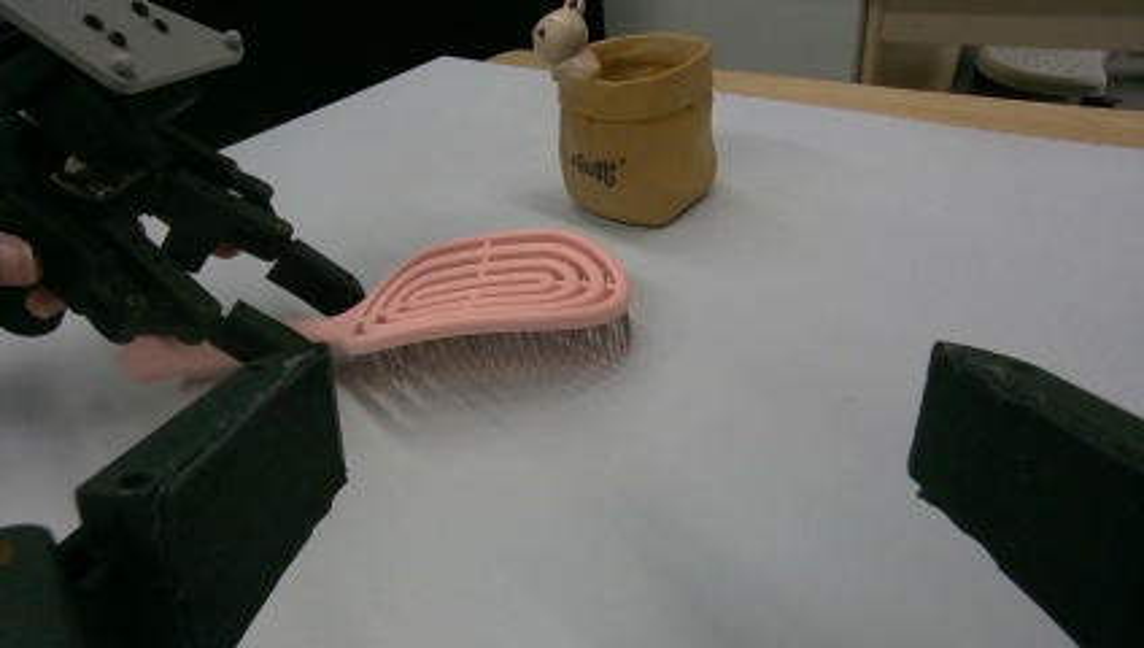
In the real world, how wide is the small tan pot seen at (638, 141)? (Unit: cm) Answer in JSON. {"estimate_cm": 7.6}
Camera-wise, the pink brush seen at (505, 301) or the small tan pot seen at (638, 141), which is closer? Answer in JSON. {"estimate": "pink brush"}
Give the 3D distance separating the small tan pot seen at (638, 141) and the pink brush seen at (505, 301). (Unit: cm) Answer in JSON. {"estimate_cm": 10.9}
